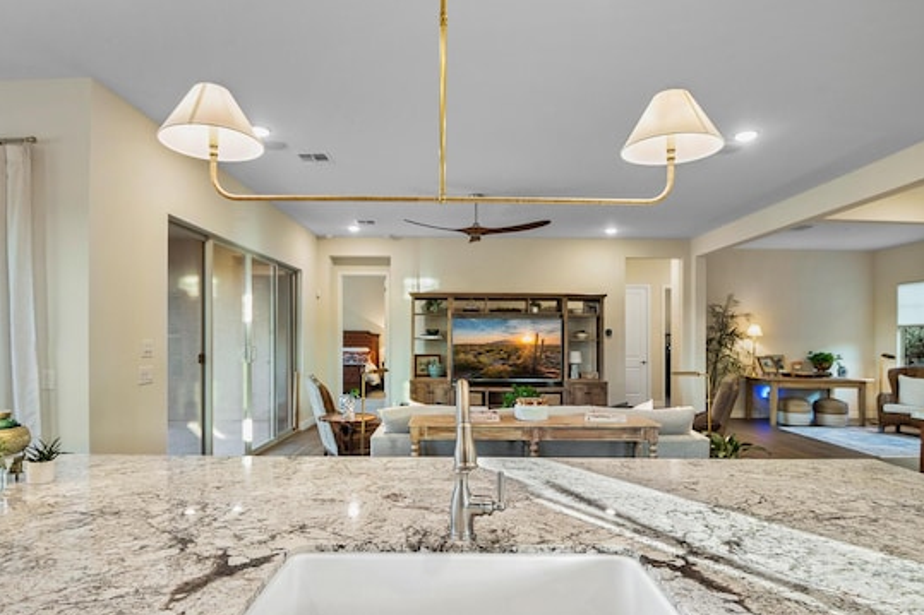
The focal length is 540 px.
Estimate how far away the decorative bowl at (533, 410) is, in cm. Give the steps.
Edge pixels: (513, 409), (549, 409)
Physical size ≈ 24.4 cm
Size in the image = 549 - 513 = 36 px
Distance = focal length * physical size / size in the image = 540 * 24.4 / 36 = 366.0 cm
